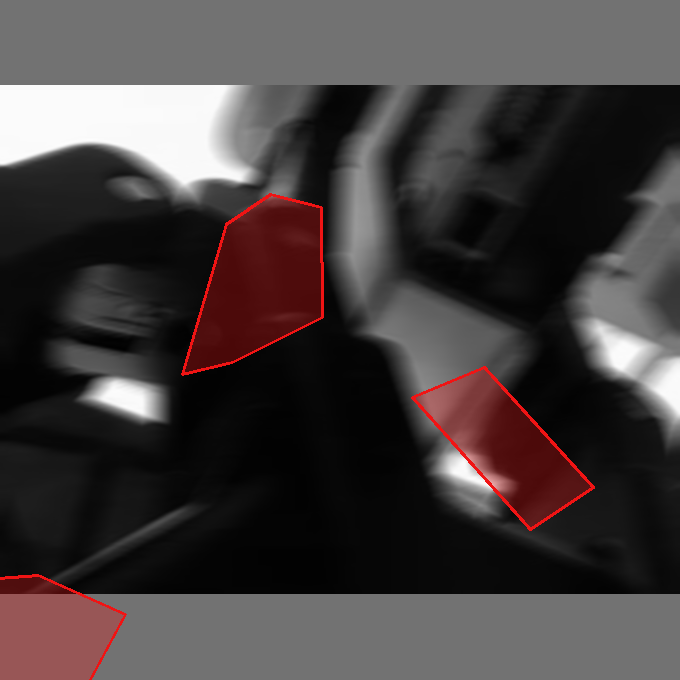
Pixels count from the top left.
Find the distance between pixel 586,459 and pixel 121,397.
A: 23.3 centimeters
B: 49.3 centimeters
A

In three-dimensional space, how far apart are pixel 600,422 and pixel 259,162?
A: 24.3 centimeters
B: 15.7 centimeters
B

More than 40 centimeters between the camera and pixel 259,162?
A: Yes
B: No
B

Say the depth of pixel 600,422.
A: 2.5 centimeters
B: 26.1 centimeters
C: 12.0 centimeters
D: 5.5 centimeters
C

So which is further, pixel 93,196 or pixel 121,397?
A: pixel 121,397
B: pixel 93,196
A

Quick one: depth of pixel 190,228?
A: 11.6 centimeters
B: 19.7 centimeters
A

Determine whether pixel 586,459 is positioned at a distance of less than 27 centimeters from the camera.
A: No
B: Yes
B

